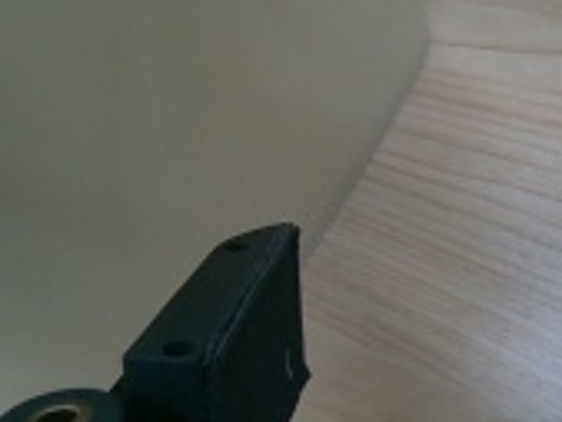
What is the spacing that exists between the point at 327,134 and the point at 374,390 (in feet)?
0.178

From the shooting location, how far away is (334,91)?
0.148m

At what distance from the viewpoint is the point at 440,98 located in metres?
0.167

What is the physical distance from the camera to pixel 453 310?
5.29 inches

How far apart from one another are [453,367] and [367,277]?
0.087 ft

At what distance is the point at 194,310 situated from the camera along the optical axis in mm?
79

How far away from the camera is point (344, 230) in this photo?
0.154 metres

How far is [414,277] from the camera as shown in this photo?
14.1cm

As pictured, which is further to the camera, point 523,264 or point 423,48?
point 423,48

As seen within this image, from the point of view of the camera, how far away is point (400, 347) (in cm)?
13.4

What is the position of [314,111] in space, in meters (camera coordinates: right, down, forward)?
(0.007, -0.019, 0.142)

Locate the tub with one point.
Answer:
(71, 114)

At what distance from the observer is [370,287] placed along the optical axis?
0.471 feet

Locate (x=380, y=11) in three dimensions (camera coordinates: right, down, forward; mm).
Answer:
(22, -43, 158)

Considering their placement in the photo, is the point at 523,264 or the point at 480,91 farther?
the point at 480,91

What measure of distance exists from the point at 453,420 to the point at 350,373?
0.071ft

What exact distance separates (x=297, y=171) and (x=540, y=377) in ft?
0.202
